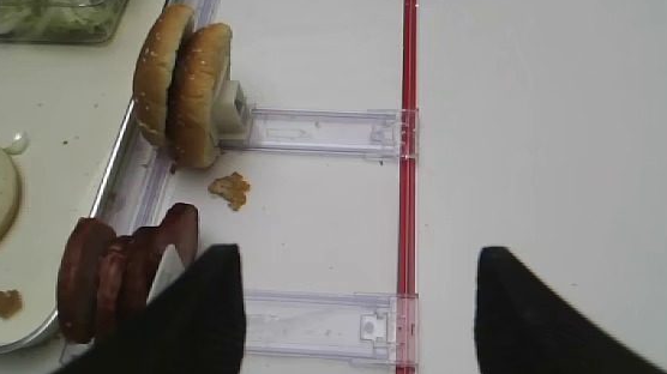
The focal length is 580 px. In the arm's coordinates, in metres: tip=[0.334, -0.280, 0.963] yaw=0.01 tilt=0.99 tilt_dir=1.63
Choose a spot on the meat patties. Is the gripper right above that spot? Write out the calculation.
Meat patties: pixel (120, 263)
Where the gripper would land: below the image
Error right in the image ≈ -0.126 m
Error up in the image ≈ 0.070 m
Image right, in the arm's axes = (cos(yaw), sin(yaw)) = (cos(0.01), sin(0.01)) = (1.000, 0.010)
Image up, in the arm's axes = (-sin(yaw), cos(yaw)) = (-0.010, 1.000)
Move = error right × image right + error up × image up = -0.126 × (1.000, 0.010) + 0.070 × (-0.010, 1.000) = (-0.127, 0.069) m
Target = tip + move = (0.334, -0.280) + (-0.127, 0.069) = (0.207, -0.211) m
Distance to move = √((-0.127)² + 0.069²) = 0.145 m
Lined up (within 0.02 m)? 0.145 ≥ 0.02, so no
